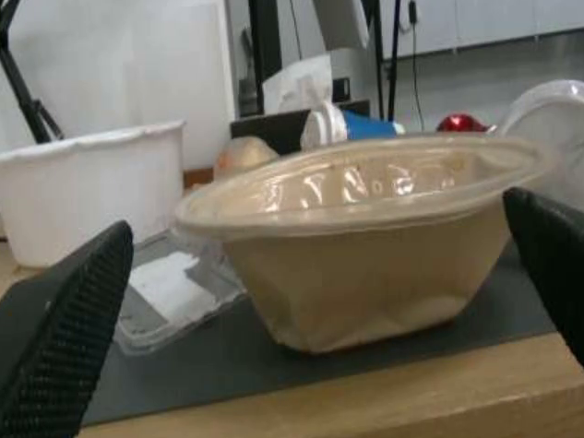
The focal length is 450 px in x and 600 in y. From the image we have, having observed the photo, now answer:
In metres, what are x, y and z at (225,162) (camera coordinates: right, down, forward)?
(-0.078, -0.050, 0.530)

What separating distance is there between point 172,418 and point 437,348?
131 millimetres

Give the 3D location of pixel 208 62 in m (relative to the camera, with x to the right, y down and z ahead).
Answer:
(-0.144, -0.204, 0.765)

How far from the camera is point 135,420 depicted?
0.695 feet

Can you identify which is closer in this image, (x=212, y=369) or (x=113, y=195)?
(x=212, y=369)

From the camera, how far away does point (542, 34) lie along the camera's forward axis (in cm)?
269.2

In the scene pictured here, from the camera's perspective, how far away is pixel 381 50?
2603 mm

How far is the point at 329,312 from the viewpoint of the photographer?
8.62 inches

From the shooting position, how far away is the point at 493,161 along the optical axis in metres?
0.266

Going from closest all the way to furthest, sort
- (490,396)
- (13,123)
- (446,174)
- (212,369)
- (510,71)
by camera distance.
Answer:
(490,396), (212,369), (446,174), (13,123), (510,71)

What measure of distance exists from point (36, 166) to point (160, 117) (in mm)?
374

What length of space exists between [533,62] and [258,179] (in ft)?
10.907

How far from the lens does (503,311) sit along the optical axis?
0.252m

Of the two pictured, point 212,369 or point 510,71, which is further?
point 510,71

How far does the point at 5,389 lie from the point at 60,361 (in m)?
0.014

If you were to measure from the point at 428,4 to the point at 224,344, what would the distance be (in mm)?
2674

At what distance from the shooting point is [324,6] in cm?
136.6

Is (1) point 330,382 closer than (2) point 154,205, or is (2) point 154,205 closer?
(1) point 330,382

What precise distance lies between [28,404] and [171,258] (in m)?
0.325

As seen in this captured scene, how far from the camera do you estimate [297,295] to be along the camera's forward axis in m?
0.212

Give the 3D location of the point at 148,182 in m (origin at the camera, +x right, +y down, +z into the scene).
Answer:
(-0.149, -0.029, 0.462)

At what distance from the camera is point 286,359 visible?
240mm

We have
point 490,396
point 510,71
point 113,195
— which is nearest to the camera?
point 490,396
